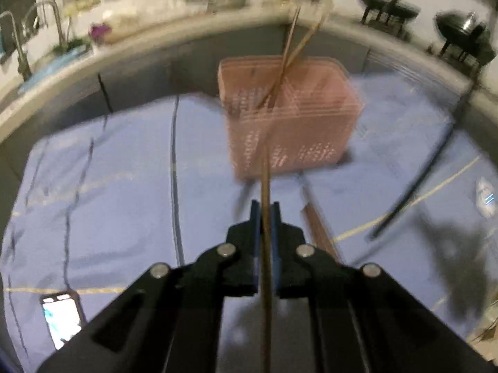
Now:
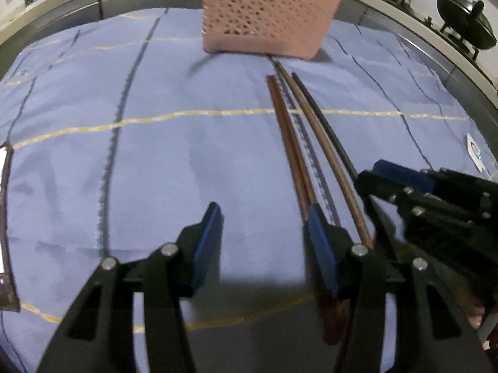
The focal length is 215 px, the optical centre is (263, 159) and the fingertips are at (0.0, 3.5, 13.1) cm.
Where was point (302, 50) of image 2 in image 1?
[328, 161]
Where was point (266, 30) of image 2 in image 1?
[294, 156]
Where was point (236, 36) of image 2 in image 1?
[264, 166]
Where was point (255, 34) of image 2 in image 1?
[282, 161]
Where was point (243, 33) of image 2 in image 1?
[271, 163]
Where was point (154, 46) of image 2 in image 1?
[184, 177]
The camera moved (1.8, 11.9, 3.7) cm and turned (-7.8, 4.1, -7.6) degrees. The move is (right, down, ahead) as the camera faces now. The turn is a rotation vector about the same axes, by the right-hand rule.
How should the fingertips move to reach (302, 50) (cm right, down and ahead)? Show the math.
Match in image 1: (328, 161)
Lens distortion: too large to triangulate
Depth by eye ≈ 25.8 cm
Right of the camera ≈ 5.2 cm
Down from the camera ≈ -14.6 cm
From the fingertips = (right, down, depth) - fingertips = (5.2, -14.6, 25.8) - (0.0, 3.5, 13.1) = (5.2, -18.1, 12.7) cm
Between the fingers? no
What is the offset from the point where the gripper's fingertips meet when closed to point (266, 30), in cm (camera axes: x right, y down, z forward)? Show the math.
Match in image 1: (294, 156)
Lens distortion: too large to triangulate
Depth by eye ≈ 22.4 cm
Right of the camera ≈ 0.3 cm
Down from the camera ≈ -15.4 cm
From the fingertips = (right, down, depth) - fingertips = (0.3, -15.4, 22.4) - (0.0, 3.5, 13.1) = (0.3, -18.9, 9.3) cm
Between the fingers? no
